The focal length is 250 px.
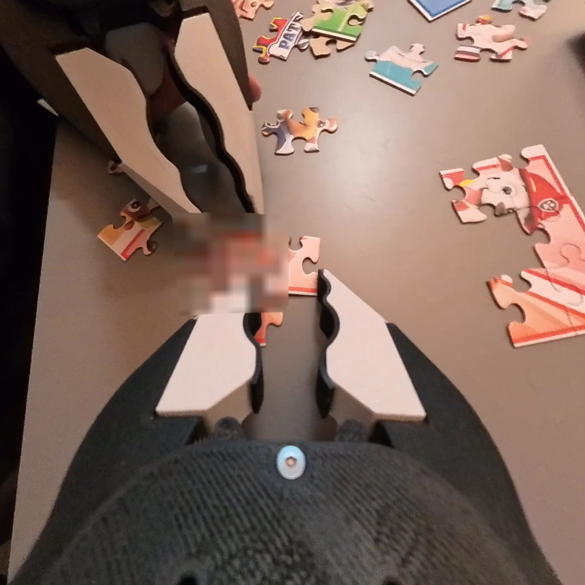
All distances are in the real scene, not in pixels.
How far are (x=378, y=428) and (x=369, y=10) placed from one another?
0.304 m

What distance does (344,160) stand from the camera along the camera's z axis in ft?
0.570

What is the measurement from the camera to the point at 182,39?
11.4cm

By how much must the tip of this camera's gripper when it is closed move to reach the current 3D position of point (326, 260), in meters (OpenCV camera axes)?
(0.022, -0.006, 0.006)

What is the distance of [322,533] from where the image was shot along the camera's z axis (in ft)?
0.135

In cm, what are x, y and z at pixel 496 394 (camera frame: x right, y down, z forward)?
(10.9, 5.4, 13.2)

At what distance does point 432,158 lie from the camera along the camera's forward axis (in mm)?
167

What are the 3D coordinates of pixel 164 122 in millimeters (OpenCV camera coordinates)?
(-104, -137, 198)

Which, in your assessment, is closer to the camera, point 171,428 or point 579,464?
point 171,428

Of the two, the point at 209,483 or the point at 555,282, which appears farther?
the point at 555,282

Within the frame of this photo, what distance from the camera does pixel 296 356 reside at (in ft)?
0.483

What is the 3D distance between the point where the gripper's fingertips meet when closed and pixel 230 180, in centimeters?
8.6

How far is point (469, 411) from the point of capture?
6.3 centimetres

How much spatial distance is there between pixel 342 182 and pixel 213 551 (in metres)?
0.182

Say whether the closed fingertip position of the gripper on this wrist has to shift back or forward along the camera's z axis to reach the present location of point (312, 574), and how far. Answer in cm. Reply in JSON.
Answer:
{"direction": "back", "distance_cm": 11.5}

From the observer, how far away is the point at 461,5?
193 millimetres

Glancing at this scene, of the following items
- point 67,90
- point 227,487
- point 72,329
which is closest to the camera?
point 227,487

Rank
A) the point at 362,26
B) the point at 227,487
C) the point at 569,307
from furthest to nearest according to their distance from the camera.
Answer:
1. the point at 362,26
2. the point at 569,307
3. the point at 227,487

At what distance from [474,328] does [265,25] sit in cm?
28.8

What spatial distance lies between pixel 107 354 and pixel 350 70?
271 mm

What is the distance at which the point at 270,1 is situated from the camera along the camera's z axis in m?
0.215

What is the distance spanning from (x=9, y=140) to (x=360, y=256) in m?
0.270

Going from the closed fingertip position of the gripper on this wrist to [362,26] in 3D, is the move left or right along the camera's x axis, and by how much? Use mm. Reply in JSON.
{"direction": "right", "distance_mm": 57}

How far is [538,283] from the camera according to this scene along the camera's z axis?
0.142m

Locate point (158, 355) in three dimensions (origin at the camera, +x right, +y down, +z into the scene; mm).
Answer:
(-43, 20, 79)

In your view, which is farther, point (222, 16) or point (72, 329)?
point (72, 329)

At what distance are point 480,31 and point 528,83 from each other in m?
0.056
